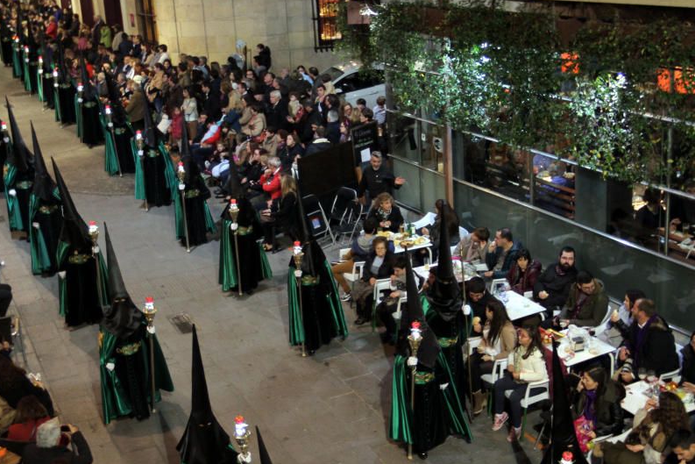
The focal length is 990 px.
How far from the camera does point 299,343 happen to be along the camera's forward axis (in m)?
12.3

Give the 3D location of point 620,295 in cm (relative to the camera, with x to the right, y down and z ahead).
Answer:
(344, 80, 1257)

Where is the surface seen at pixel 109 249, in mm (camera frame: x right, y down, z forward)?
(-2622, 194, 10831)

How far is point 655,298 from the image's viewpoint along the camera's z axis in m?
12.0

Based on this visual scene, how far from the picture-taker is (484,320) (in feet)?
36.4

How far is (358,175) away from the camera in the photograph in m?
16.4

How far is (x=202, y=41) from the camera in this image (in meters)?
27.9

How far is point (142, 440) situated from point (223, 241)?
395 centimetres

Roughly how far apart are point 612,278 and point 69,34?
81.5 ft

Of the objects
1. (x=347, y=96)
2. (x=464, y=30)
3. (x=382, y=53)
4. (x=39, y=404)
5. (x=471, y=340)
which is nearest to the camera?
(x=39, y=404)

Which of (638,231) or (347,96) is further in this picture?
(347,96)

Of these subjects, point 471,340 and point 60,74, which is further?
point 60,74

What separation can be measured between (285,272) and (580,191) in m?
4.60

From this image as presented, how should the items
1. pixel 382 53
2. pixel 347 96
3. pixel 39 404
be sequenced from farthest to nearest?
pixel 347 96, pixel 382 53, pixel 39 404

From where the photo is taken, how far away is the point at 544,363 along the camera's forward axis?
1013 cm

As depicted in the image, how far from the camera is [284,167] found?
16782 mm

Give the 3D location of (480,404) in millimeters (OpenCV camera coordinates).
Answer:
(1427, 1851, 10644)

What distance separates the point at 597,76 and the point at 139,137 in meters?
9.15

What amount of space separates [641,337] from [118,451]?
5609 mm

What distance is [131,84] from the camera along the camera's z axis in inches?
966

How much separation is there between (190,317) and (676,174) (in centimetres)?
664

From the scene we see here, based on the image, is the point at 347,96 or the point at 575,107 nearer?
the point at 575,107

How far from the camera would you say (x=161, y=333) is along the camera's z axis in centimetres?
1314
